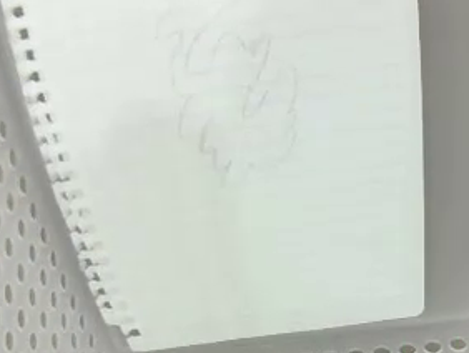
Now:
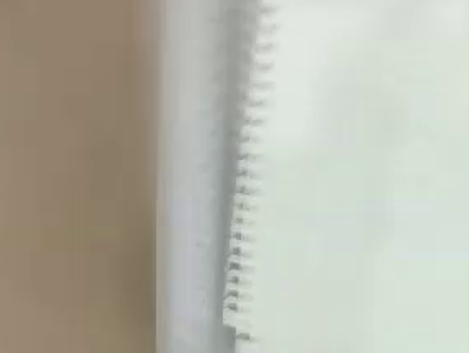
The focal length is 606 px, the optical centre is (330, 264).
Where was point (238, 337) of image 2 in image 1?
[127, 334]
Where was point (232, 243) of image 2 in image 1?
[75, 239]
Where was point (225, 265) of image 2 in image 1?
[79, 264]
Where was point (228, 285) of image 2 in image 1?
[92, 284]
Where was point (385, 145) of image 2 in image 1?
[189, 75]
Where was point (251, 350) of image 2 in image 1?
[145, 344]
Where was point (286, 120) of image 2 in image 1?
[68, 86]
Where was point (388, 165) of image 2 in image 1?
[203, 97]
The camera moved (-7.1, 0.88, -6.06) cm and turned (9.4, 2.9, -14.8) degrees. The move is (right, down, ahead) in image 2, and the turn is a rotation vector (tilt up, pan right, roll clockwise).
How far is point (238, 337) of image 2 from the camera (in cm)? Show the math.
Same point in image 1: (127, 334)
Lens distortion: too large to triangulate
Estimated depth ~ 32.6 cm
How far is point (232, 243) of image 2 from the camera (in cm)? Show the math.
Same point in image 1: (75, 239)
Lens distortion: too large to triangulate
Estimated depth ~ 29.8 cm
